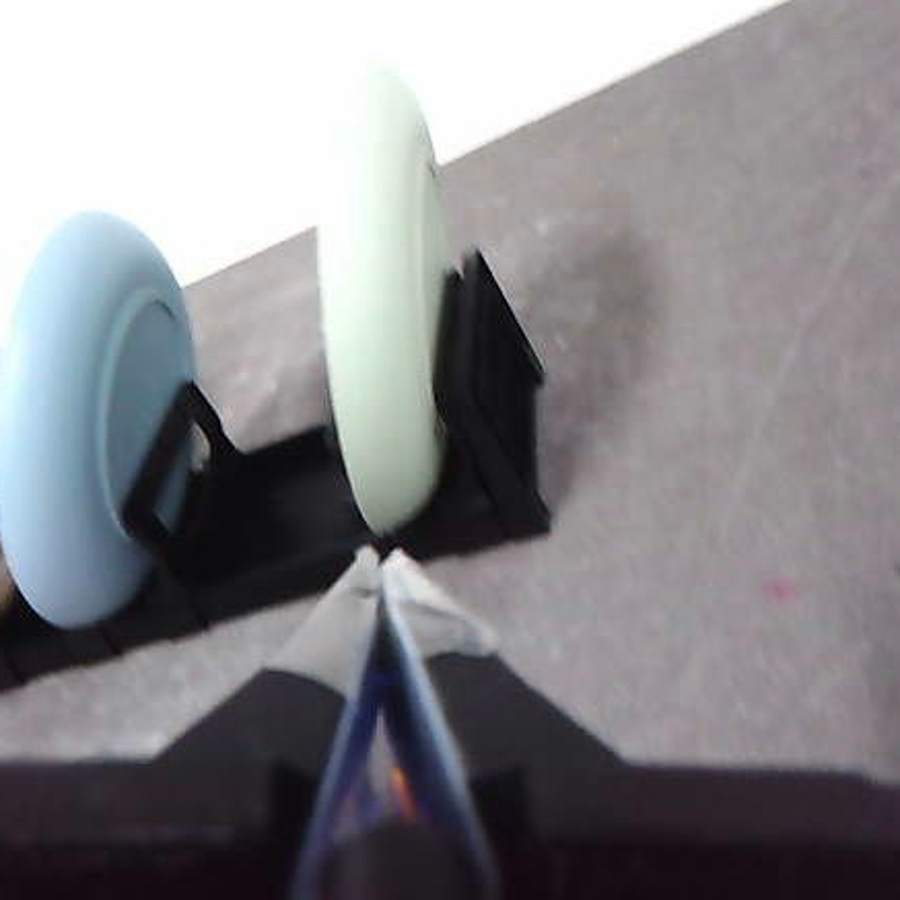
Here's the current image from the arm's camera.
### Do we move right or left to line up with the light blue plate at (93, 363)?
left

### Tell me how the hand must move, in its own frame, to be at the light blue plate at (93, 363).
12.0 cm to the left, 5.3 cm down, 25.3 cm forward

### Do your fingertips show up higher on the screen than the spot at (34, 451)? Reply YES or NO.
NO

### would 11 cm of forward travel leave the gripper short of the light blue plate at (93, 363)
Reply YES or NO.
YES

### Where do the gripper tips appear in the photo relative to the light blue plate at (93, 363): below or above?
below

